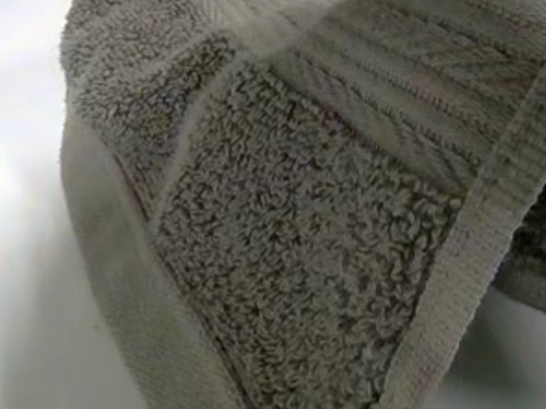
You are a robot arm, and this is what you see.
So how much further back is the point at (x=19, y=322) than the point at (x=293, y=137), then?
approximately 43 millimeters

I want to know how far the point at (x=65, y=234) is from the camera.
approximately 209 millimeters

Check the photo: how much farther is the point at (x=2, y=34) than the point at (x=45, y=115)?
approximately 99 millimeters

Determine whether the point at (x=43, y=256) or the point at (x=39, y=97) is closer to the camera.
the point at (x=43, y=256)

